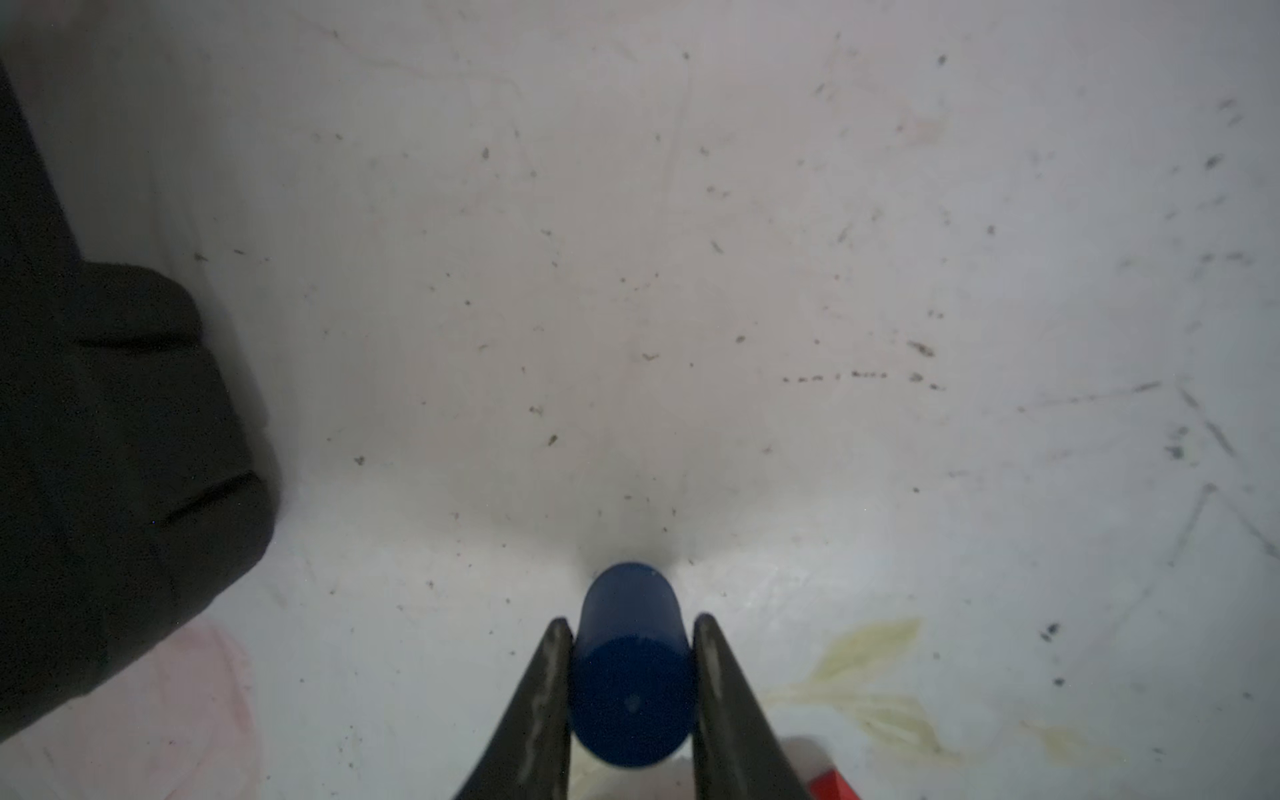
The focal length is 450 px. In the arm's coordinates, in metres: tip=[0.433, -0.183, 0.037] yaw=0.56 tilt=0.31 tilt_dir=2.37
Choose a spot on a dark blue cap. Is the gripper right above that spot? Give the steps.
Dark blue cap: at (630, 665)
Spot straight below the gripper: (631, 643)
Gap right in the picture ≈ 0.000 m
Gap up in the picture ≈ 0.008 m (as if seen from straight overhead; perspective puts the point's pixel below the landing spot)
Picture right, in the arm's axes = (cos(yaw), sin(yaw)) = (cos(0.56), sin(0.56)) = (0.847, 0.531)
Picture up, in the arm's axes = (-sin(yaw), cos(yaw)) = (-0.531, 0.847)
Move = gap right * picture right + gap up * picture up = 0.000 * (0.847, 0.531) + 0.008 * (-0.531, 0.847) = (-0.004, 0.007) m
Target = tip + move = (0.433, -0.183) + (-0.004, 0.007) = (0.429, -0.176) m
Length of the move = sqrt((-0.004)^2 + 0.007^2) = 0.008 m
Lined up (within 0.02 m)? 0.008 < 0.02, so yes
